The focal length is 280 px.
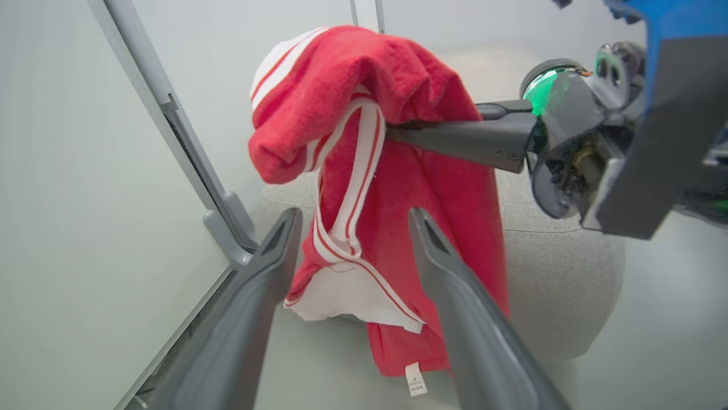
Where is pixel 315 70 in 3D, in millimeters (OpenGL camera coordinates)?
(-19, 51, -112)

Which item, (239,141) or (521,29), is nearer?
(239,141)

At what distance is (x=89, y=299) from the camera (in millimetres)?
449

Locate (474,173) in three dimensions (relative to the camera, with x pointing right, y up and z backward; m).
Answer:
(0.063, 0.013, -0.158)

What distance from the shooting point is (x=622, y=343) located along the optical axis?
0.470m

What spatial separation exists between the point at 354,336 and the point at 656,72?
2.079ft

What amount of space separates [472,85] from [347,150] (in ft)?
2.085

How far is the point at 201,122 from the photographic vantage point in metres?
0.641

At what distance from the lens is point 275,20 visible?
2.778ft

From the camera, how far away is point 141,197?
526mm

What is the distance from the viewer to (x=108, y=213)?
0.473 meters

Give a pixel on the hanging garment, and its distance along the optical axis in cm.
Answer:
(409, 187), 16.8 cm

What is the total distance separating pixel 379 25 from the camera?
53.41 inches

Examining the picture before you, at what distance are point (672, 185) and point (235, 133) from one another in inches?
31.47

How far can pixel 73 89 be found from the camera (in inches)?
16.46

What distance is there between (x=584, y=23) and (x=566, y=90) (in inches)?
51.70

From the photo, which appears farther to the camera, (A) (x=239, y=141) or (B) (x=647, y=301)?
(A) (x=239, y=141)

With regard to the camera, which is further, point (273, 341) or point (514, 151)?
point (273, 341)
